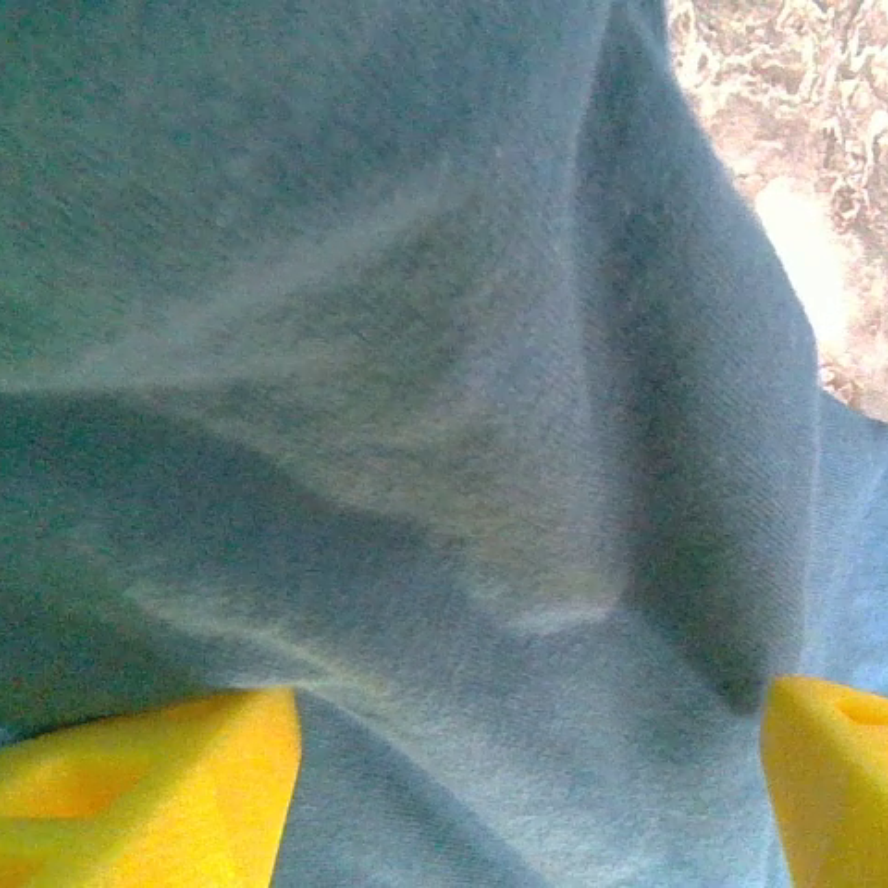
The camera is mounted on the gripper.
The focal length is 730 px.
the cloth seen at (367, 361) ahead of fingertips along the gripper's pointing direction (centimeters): 1.1
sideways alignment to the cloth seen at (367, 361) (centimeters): left by 1.9
